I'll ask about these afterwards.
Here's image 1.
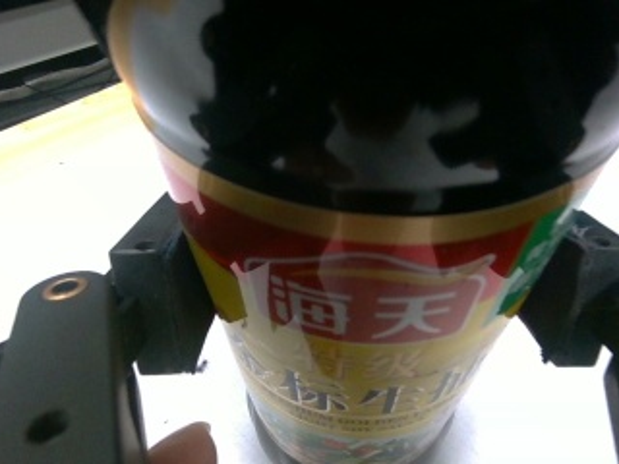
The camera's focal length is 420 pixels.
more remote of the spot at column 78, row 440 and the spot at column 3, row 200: The spot at column 3, row 200.
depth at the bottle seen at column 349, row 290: 1.7 inches.
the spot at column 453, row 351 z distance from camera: 2.2 inches.
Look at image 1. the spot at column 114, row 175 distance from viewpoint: 9.9 inches.
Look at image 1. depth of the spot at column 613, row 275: 2.7 inches.
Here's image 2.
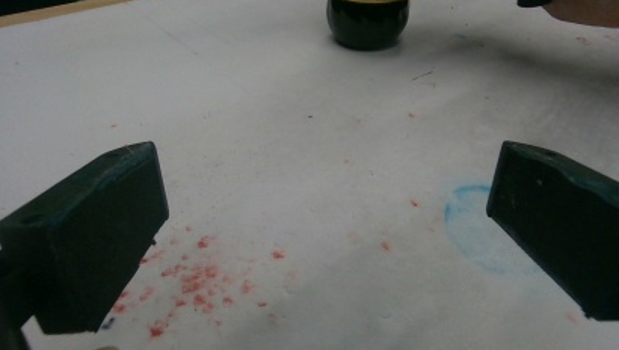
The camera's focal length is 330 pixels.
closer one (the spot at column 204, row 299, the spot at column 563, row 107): The spot at column 204, row 299.
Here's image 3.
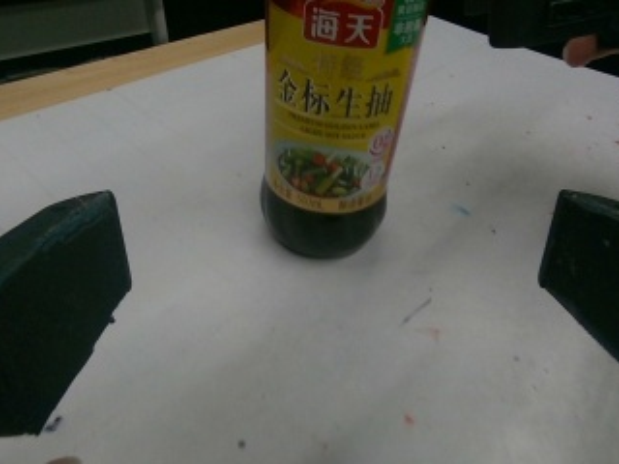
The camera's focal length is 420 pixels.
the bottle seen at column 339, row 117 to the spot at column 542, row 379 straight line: 5.5 inches.
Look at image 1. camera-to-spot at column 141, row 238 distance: 2.9 inches.
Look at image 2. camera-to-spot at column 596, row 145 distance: 7.4 inches.
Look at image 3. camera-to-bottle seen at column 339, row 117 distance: 6.1 inches.
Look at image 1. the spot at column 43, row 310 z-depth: 2.5 inches.
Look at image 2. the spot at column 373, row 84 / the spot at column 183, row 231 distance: 6.4 inches.
